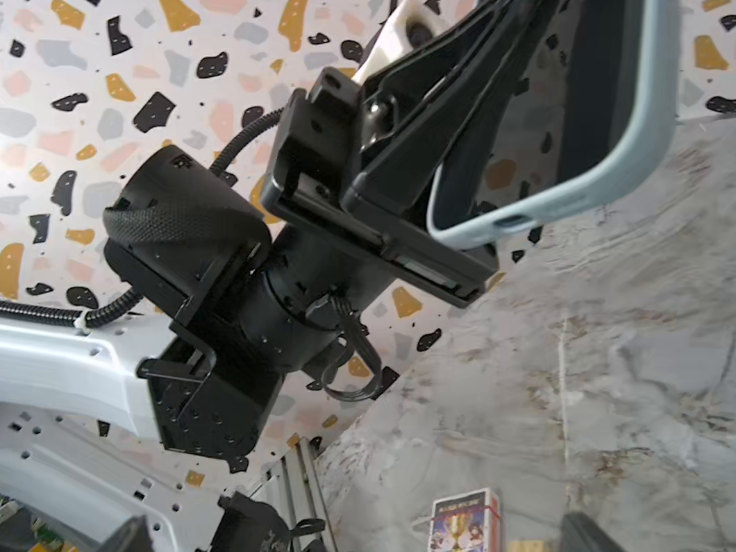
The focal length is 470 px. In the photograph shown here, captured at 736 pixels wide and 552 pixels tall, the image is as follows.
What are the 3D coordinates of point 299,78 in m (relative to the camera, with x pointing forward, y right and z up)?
(0.661, -0.098, 0.263)

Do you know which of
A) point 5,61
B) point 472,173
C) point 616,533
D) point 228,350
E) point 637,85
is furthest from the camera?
point 5,61

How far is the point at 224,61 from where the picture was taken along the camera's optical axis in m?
0.635

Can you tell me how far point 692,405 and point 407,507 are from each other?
0.272 metres

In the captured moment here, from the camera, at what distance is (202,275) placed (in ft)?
0.745

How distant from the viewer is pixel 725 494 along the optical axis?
31.2 centimetres

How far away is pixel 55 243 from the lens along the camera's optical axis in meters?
0.609

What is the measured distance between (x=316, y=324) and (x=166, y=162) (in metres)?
0.102

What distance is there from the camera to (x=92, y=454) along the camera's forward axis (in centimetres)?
35.4

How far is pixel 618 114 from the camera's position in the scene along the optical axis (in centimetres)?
9.8

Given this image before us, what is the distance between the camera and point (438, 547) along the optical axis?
1.315ft

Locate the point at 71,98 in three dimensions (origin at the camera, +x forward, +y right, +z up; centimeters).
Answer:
(59.2, -38.5, 21.4)

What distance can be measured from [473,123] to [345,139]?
54mm

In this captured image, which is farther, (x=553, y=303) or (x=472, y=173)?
(x=553, y=303)

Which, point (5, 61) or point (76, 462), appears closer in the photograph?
point (76, 462)

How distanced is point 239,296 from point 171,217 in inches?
2.07

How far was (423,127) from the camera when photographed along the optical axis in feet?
0.499

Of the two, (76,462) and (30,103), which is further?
(30,103)

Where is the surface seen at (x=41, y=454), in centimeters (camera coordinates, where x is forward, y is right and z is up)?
(33.7, -24.0, -12.2)

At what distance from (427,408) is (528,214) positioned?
50.1cm

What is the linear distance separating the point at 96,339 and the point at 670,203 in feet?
2.020

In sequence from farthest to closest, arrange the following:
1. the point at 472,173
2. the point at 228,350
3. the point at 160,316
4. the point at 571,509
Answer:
the point at 571,509 > the point at 160,316 > the point at 228,350 > the point at 472,173

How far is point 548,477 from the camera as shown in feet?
1.325
